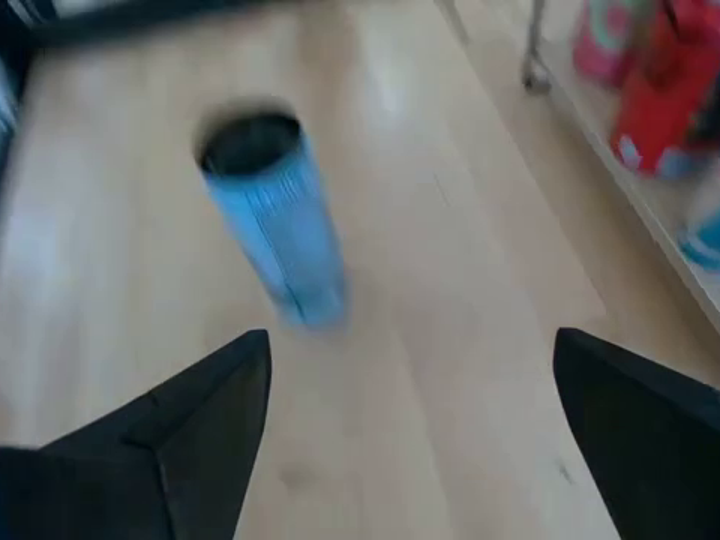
Question: what correction lines the end effector up with the red can near column 719, row 42? horizontal and vertical
Roughly is fine. Reply in plain English.
Answer: 163 mm right and 77 mm up should do it.

Question: Would a 130 mm advance of the TCP along its approach vector fall short of the red can near column 719, row 42? Reply YES or NO.
Answer: YES

